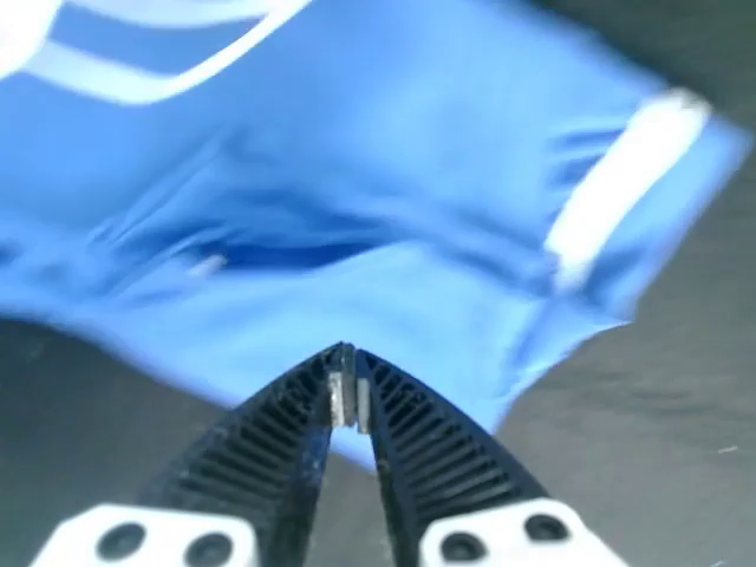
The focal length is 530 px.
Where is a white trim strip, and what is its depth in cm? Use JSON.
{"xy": [663, 130], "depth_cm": 15.7}
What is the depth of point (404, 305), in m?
0.181
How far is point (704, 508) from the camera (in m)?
0.217
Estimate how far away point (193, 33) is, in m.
0.148
